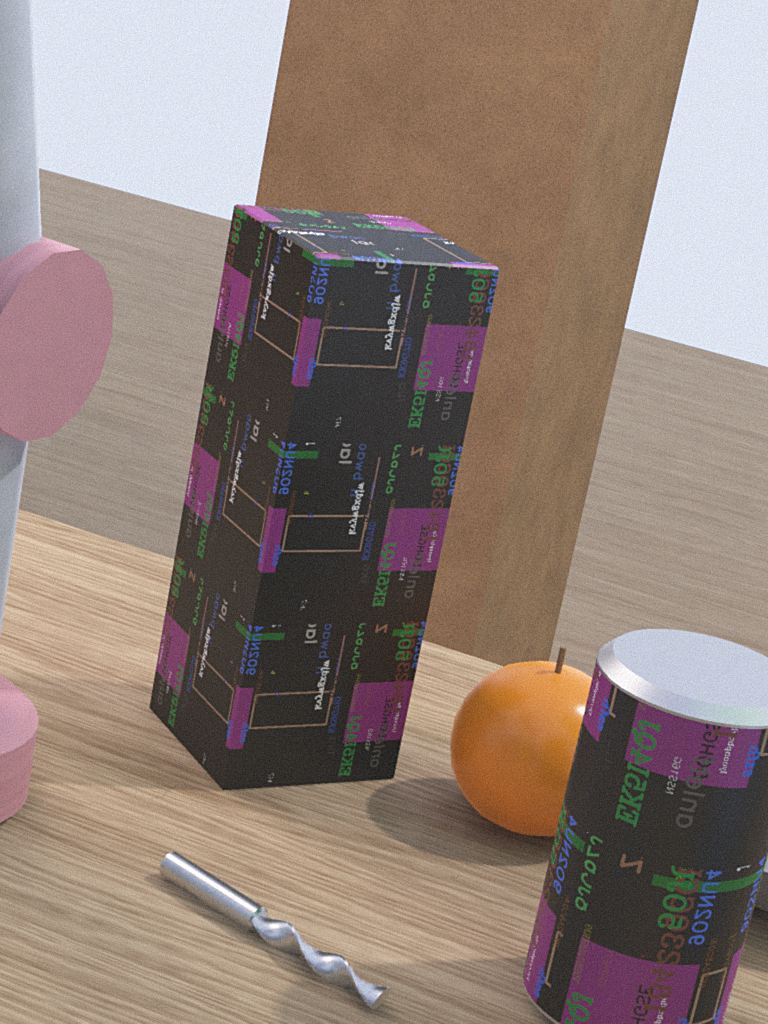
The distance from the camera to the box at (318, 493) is 813 mm.
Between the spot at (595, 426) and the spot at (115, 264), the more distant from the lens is the spot at (115, 264).
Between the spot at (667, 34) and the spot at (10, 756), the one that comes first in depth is the spot at (10, 756).
